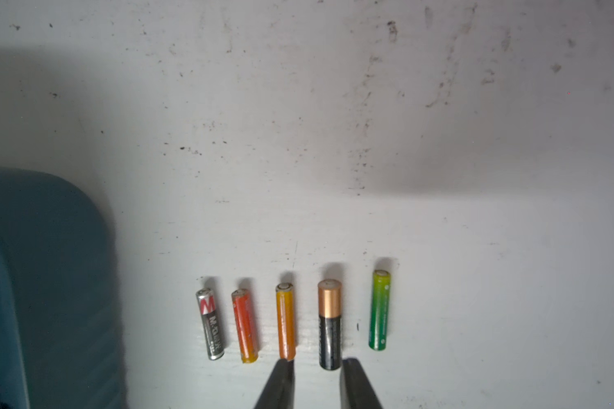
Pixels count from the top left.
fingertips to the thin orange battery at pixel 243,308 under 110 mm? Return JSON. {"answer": true}
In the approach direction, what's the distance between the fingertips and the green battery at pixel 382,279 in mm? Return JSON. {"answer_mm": 61}
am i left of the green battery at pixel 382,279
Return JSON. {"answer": true}
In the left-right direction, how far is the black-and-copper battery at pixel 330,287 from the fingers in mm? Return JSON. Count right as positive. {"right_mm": 11}
